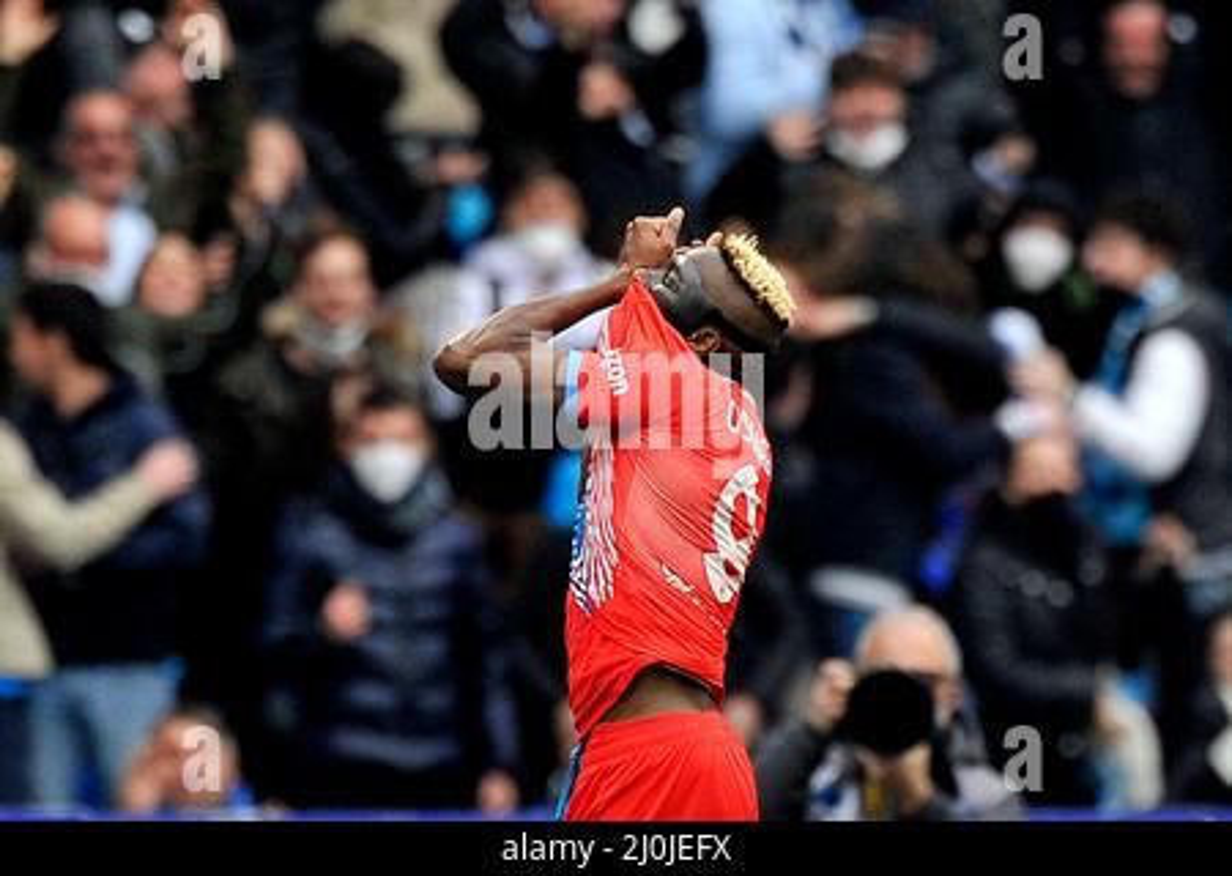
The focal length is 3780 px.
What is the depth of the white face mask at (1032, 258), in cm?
1365.6
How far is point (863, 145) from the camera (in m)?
13.461
